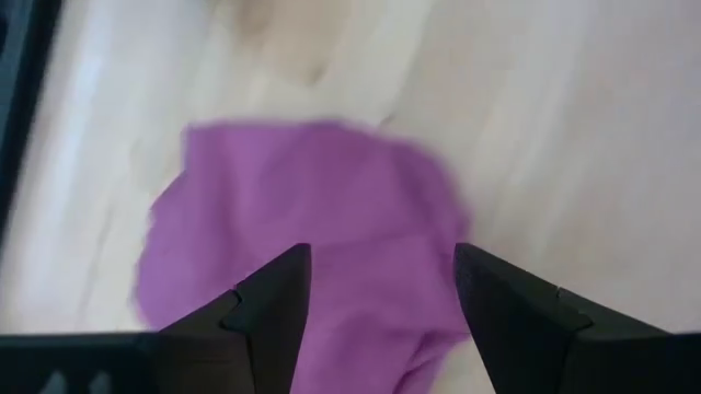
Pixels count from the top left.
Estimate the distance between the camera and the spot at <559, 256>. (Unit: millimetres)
161 mm
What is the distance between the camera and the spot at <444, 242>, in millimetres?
160 mm
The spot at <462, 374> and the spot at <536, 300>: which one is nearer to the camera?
The spot at <536, 300>
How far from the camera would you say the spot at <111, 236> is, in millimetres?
268 mm
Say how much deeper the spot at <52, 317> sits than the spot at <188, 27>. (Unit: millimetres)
49 mm
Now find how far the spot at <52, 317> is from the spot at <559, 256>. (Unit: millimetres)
377 mm
